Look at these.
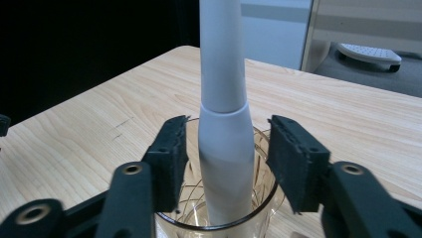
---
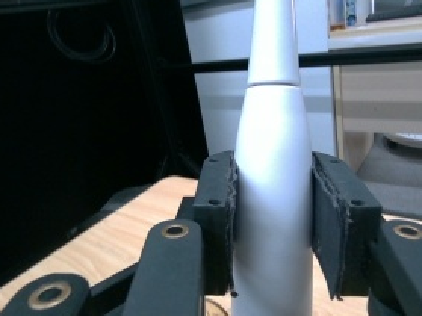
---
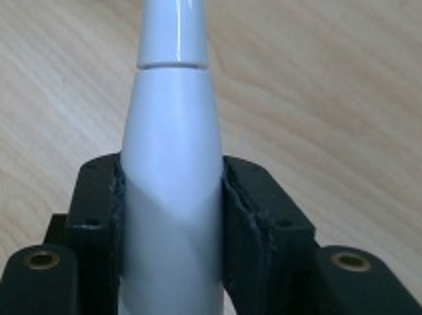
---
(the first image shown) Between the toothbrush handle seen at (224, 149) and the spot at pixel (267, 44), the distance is 139.5 centimeters.
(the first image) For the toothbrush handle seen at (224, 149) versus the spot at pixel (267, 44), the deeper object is the spot at pixel (267, 44).
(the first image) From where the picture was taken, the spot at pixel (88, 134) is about 30.6 centimeters away.
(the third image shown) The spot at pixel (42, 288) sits 6.0 centimeters from the camera.
